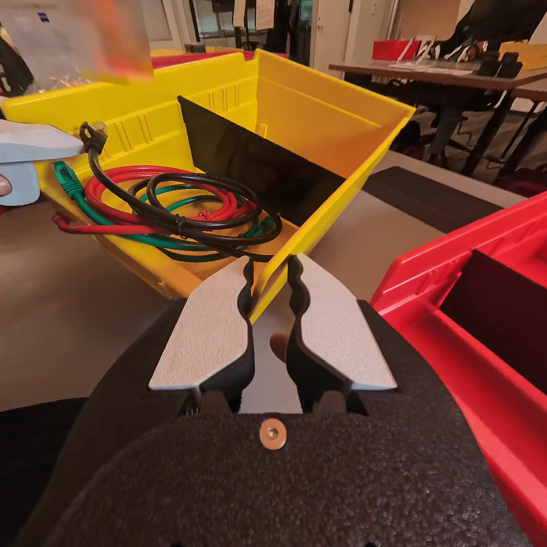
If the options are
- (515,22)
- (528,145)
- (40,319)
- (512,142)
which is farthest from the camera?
(512,142)

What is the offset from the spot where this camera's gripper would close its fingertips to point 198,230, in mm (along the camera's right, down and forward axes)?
(-49, -21, 10)

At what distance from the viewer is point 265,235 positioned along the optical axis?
17.5cm

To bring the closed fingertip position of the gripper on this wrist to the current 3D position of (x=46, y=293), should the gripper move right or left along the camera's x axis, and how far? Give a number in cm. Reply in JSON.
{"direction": "left", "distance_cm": 26.4}

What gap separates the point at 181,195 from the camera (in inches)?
10.22

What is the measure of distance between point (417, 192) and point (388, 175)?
7.5cm

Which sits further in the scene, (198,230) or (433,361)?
(433,361)

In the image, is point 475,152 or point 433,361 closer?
point 433,361

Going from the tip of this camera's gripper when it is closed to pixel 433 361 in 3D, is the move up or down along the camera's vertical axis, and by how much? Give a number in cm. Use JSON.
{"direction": "down", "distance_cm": 8.5}

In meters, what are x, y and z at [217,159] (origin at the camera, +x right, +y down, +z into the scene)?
(-0.062, -0.127, 0.255)

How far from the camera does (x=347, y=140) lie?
287mm

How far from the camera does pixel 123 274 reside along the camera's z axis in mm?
286

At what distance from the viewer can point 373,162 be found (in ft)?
0.621

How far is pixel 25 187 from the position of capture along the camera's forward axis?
168mm

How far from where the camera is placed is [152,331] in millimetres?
79

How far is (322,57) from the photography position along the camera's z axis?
14.658 ft

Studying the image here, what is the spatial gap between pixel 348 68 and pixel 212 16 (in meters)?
3.525

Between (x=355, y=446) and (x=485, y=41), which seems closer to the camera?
(x=355, y=446)

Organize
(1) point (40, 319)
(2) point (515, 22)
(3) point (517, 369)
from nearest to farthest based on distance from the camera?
(3) point (517, 369)
(1) point (40, 319)
(2) point (515, 22)

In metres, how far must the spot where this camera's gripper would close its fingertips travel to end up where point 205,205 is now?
0.150

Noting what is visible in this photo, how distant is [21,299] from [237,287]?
31.8 cm

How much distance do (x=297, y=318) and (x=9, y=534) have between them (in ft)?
0.662

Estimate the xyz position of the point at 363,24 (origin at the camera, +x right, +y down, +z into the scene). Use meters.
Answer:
(1.441, -4.012, 3.691)

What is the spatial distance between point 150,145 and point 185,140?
0.043 metres

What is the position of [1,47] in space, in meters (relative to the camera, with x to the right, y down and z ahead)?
(-2.270, -1.885, 1.914)

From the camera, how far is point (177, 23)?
4.014 m

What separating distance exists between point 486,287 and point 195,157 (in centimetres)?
31.6
